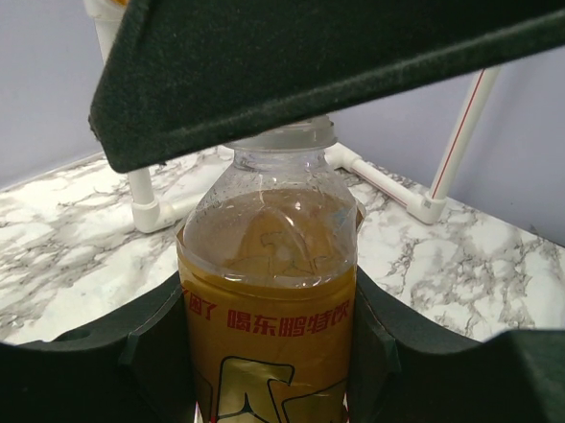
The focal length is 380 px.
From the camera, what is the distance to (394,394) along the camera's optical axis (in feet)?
0.226

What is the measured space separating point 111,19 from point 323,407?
0.360 m

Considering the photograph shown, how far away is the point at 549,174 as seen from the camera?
587 millimetres

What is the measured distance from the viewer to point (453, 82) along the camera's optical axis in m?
0.612

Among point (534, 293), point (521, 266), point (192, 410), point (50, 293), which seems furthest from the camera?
point (521, 266)

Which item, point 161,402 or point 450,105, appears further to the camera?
point 450,105

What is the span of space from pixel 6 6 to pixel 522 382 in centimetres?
64.6

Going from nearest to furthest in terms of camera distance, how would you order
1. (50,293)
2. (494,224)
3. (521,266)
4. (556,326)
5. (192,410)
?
(192,410) < (50,293) < (556,326) < (521,266) < (494,224)

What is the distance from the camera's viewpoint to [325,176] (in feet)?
0.347

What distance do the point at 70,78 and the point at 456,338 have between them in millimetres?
666

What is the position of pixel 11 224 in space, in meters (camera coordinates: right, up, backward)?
(-0.355, -0.018, -0.496)

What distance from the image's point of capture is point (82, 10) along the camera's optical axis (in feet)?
1.832

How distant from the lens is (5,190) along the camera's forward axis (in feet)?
1.812

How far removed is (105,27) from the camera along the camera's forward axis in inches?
13.43

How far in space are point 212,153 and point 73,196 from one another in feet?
0.786

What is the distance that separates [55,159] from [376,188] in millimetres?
537

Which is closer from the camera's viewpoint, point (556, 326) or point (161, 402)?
point (161, 402)

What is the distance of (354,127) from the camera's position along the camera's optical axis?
2.499ft

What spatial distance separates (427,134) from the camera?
677 mm

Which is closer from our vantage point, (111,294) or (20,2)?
(111,294)

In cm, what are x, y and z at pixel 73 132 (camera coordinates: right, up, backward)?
(-34.3, 12.9, -62.3)

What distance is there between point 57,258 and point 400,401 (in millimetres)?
491

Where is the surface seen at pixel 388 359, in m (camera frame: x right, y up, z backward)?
(0.021, -0.029, -0.073)
